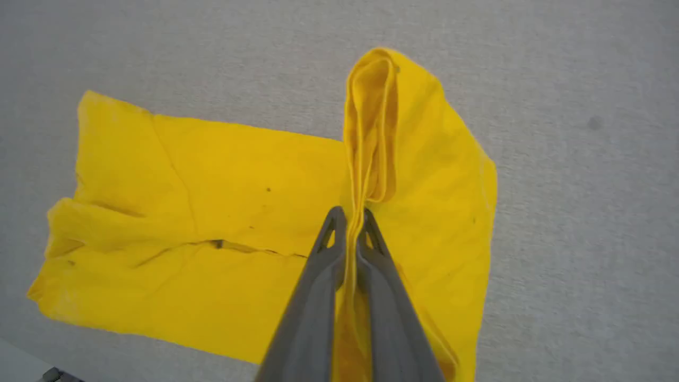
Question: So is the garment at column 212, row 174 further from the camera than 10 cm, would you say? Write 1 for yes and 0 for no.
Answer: 1

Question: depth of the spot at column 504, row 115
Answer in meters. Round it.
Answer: around 0.19 m

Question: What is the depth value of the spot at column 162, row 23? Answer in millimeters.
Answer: around 262 mm

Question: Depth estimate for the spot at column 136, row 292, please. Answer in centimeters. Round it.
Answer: around 19 cm

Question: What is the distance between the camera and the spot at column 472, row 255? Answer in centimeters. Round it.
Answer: around 16 cm

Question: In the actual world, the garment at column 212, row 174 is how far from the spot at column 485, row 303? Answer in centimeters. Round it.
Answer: around 21 cm

